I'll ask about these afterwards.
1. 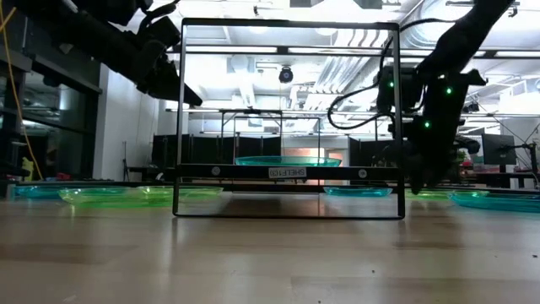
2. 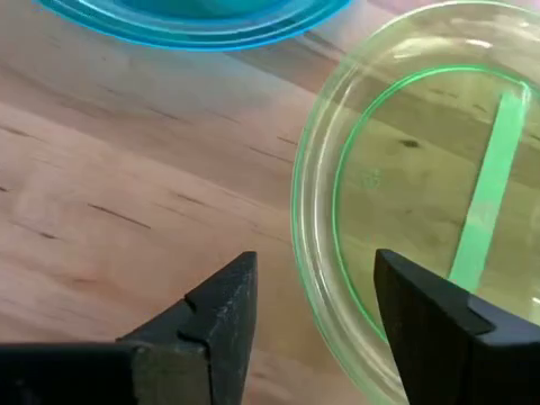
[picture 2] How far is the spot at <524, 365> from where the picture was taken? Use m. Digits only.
0.048
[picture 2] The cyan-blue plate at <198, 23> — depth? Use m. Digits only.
0.125
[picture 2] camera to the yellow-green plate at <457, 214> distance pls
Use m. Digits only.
0.135
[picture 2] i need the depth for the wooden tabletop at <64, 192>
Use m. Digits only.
0.116
